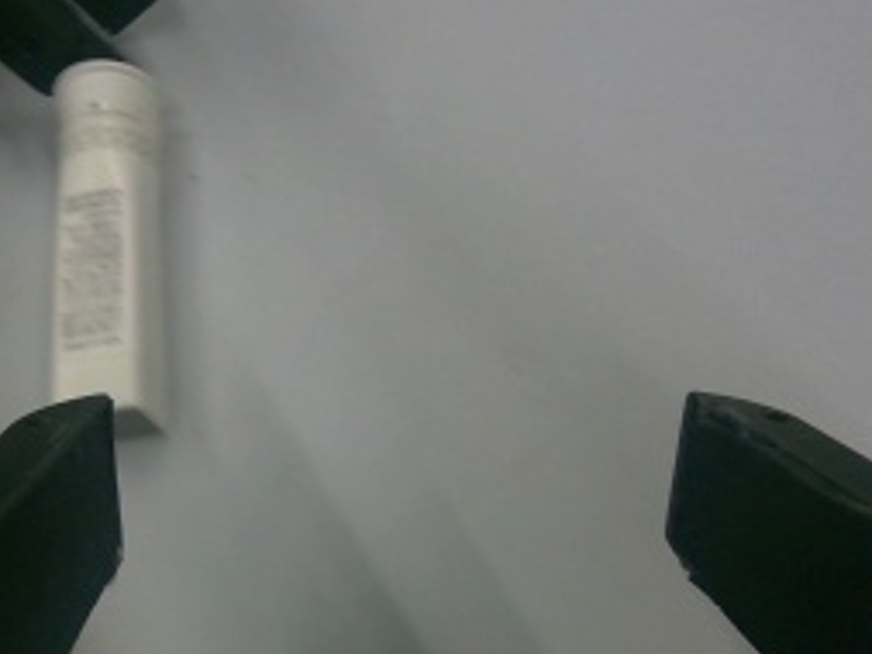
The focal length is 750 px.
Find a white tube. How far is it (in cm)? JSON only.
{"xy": [108, 363], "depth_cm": 15.6}
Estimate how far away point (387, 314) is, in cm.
16.6
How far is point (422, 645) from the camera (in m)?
0.139
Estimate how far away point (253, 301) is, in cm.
17.3
